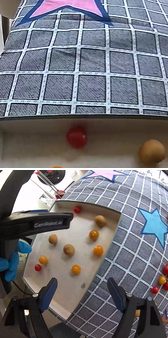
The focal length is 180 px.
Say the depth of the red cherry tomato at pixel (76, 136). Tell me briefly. Maybe 162 mm.
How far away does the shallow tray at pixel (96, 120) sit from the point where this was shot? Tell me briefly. I'd estimate 162 mm.
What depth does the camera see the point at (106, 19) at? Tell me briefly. I'd say 285 mm.
